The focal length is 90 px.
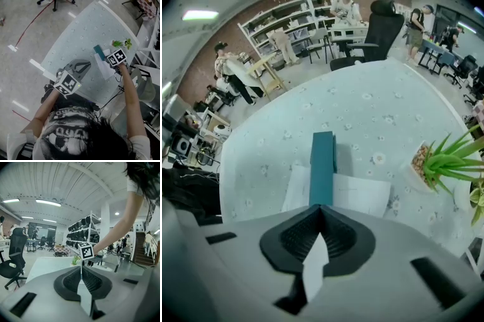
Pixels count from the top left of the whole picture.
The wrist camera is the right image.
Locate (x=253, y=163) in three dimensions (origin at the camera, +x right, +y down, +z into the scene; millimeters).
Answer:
(-175, 8, 203)

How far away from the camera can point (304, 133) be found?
19.0cm

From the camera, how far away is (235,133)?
0.269 m

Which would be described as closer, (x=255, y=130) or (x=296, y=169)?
(x=296, y=169)

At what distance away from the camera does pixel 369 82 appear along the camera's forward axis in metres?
0.192

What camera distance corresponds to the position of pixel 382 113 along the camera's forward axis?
163 mm

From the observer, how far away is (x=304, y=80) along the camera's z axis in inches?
61.66

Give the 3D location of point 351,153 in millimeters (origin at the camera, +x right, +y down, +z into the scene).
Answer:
(49, -12, 157)

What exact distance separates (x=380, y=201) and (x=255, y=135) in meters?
0.324

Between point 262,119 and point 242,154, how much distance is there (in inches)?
4.80

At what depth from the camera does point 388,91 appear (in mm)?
173

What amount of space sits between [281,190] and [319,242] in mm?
115

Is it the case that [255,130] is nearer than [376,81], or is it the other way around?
[376,81]

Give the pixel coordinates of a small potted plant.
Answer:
(442, 163)

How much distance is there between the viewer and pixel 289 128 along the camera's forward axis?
205mm

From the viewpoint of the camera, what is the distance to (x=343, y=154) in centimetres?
16.0

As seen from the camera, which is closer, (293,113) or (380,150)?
(380,150)

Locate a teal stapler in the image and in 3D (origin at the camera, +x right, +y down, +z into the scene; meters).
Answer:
(322, 165), at (0.000, 0.006, 0.115)

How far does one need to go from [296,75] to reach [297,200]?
266.1cm
